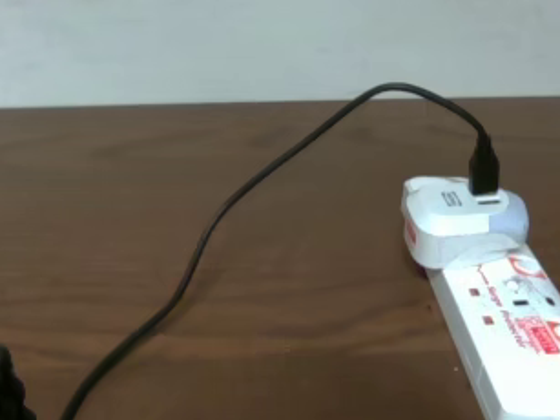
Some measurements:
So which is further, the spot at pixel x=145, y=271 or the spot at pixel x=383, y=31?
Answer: the spot at pixel x=383, y=31
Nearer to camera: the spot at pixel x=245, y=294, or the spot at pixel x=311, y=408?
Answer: the spot at pixel x=311, y=408
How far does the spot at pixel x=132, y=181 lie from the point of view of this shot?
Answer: ~19.1 inches
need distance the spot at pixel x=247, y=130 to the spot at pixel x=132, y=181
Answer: ~5.0 inches
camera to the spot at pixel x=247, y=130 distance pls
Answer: ~22.0 inches
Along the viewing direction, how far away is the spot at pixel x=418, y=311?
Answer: ~13.8 inches
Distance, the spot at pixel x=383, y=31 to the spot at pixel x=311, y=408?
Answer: ~15.9 inches
